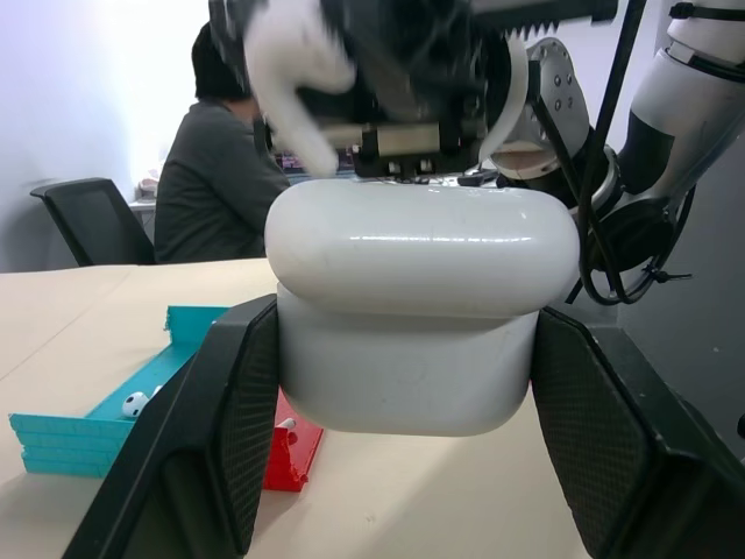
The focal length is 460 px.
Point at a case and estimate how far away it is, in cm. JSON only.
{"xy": [420, 303], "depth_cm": 7.6}
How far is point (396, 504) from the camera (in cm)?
21.9
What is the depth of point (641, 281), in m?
0.340
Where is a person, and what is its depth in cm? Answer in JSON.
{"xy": [221, 175], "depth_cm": 92.5}
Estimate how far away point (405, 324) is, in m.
0.083
